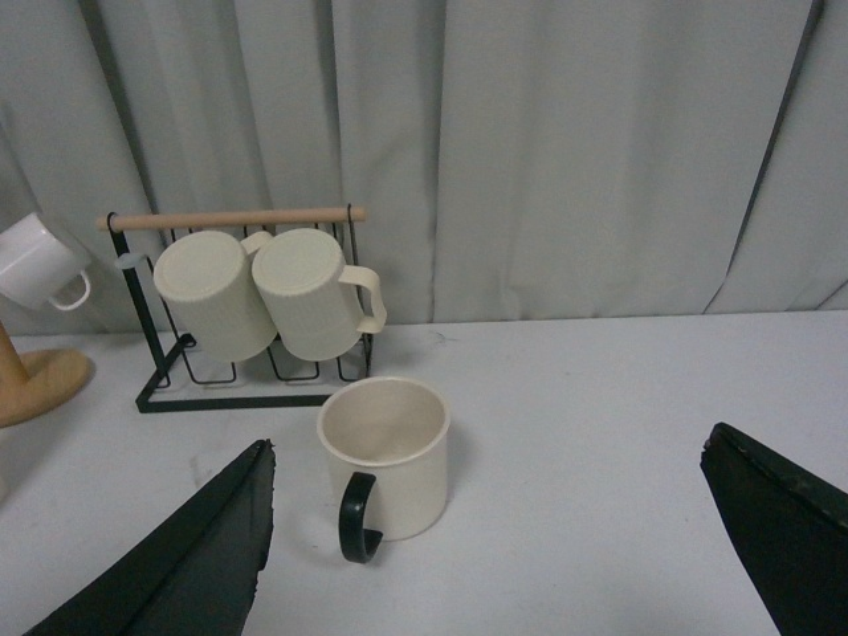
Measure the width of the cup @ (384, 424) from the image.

Somewhere near 0.079 meters.

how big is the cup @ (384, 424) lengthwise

Best guess, 0.120 meters.

